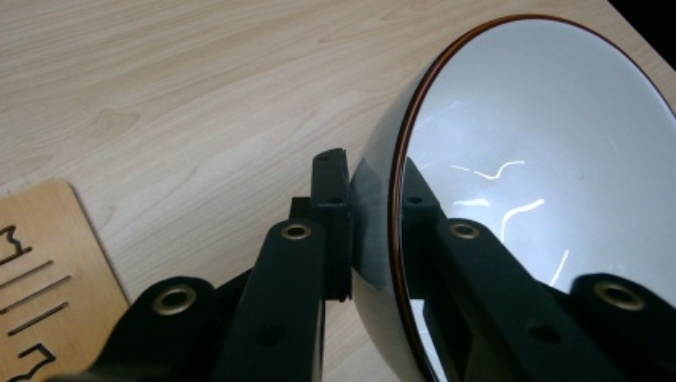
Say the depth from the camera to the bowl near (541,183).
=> Approx. 16.5 cm.
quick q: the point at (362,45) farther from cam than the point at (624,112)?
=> Yes.
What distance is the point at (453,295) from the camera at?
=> Approx. 6.6 cm.
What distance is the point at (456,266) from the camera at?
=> Approx. 6.6 cm.
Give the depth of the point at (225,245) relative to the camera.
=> Approx. 25.7 cm.
